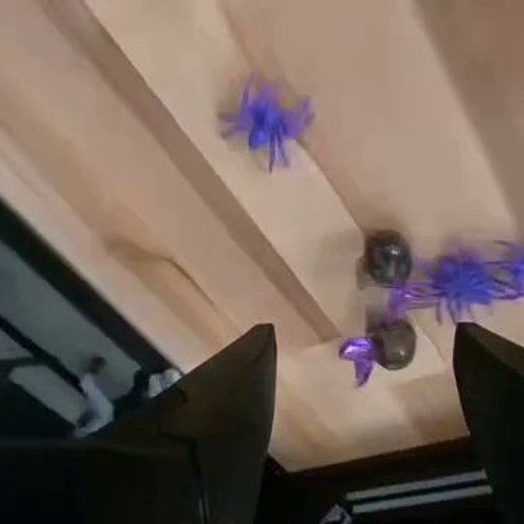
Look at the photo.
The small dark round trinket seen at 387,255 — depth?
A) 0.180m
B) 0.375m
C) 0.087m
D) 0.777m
A)
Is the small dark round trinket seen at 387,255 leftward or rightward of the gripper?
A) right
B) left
A)
